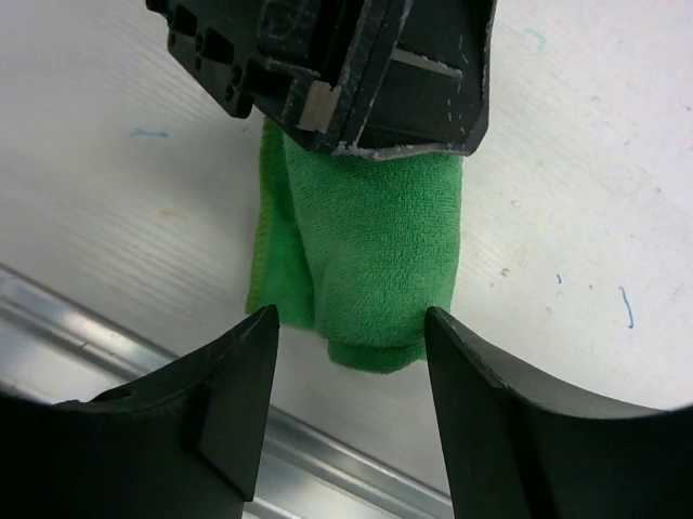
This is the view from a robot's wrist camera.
Still short of the green towel at pixel (x=357, y=240) after the jaws advance 1 centimeter straight ahead?
A: Yes
B: No
A: Yes

Gripper aimed at the green towel at pixel (x=357, y=240), within 3 centimeters?
A: Yes
B: No
A: Yes

